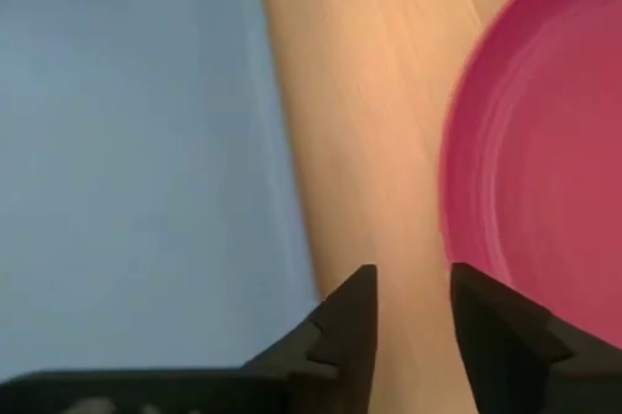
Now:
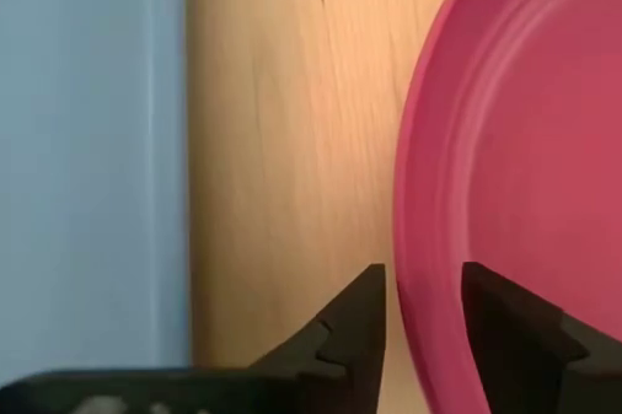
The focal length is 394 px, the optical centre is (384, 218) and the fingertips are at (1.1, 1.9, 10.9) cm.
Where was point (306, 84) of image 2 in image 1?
[371, 171]
